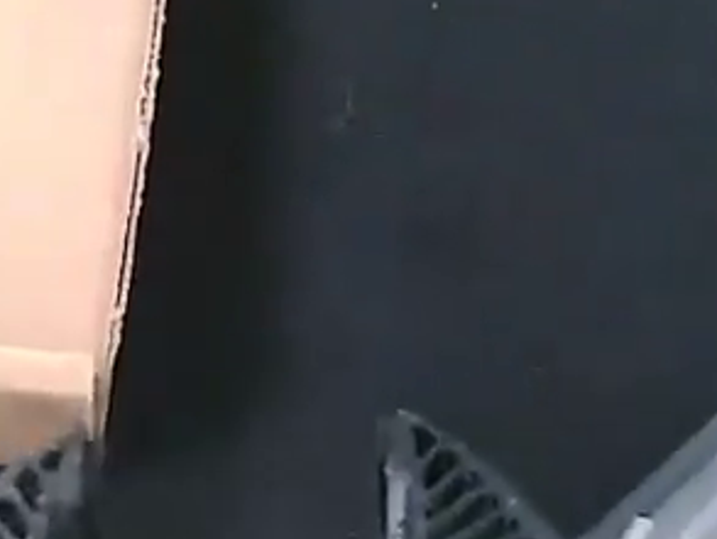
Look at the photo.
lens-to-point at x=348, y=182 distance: 24.9cm
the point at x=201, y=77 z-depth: 25.3cm
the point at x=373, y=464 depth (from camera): 22.2cm
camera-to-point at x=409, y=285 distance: 24.0cm
